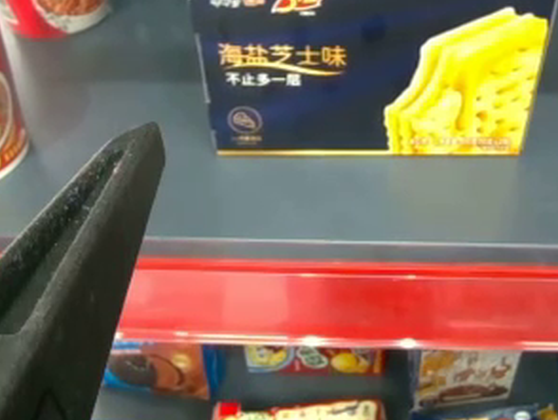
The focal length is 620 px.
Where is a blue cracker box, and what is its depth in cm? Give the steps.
Position in the image: (374, 33)
Edges: (197, 43), (544, 46)
Span in pixels = √((544 − 197)² + (46 − 43)²) = 347 px
Actual span ≈ 15.7 cm
Depth = focal length × actual span ÷ span in pixels = 620 × 15.7 ÷ 347 = 28.1 cm
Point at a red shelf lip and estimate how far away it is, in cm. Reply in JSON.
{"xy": [395, 305], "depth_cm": 27.6}
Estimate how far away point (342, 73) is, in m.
0.289
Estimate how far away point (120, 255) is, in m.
0.106
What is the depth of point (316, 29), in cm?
27.6
